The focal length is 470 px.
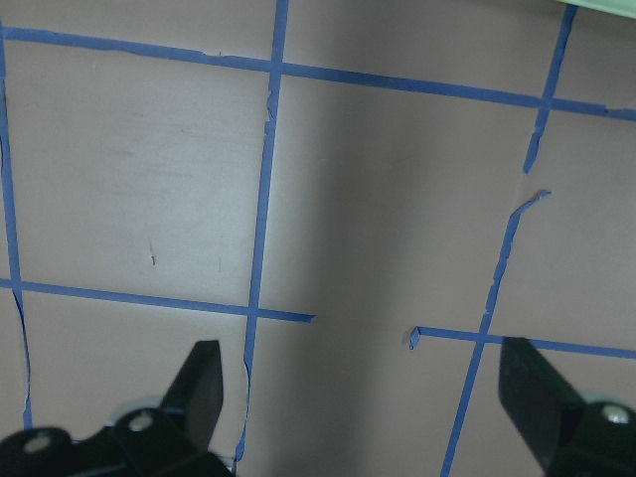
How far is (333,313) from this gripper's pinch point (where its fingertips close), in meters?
0.322

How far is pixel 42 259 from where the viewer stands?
458 mm

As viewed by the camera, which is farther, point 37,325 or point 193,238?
point 37,325

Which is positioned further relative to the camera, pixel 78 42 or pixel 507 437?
pixel 507 437

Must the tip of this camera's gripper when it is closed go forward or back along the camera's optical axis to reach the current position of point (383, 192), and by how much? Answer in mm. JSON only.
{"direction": "forward", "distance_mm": 277}

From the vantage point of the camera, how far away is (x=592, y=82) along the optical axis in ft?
1.324

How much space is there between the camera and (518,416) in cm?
13.0

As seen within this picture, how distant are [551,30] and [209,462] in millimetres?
431

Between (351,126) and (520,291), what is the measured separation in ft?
0.780

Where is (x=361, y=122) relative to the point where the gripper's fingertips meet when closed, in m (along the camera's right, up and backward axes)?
(0.020, 0.141, -0.257)

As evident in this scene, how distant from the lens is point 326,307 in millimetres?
476

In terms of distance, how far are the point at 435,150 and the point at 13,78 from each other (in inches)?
14.84

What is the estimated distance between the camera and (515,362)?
132 mm

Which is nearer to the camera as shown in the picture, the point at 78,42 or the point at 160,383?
the point at 78,42

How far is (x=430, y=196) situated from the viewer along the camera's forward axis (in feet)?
1.436

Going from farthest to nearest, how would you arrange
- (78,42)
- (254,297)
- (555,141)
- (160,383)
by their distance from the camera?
1. (160,383)
2. (254,297)
3. (555,141)
4. (78,42)

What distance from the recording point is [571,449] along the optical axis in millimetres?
82

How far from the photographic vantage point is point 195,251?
1.494 ft

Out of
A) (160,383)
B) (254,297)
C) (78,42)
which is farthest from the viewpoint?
(160,383)

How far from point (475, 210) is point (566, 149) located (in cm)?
9.6

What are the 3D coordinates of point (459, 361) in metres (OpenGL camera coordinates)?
(0.143, -0.133, -0.496)

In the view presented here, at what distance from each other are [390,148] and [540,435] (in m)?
0.333

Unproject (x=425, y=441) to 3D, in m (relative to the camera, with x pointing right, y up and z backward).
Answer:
(0.114, -0.234, -0.532)

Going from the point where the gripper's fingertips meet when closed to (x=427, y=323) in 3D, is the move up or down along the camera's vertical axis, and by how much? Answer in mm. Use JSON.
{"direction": "down", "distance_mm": 51}

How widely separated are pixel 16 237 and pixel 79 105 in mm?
148

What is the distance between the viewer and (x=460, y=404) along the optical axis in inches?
20.27

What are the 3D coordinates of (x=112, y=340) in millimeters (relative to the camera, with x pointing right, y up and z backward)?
(-224, -109, -488)
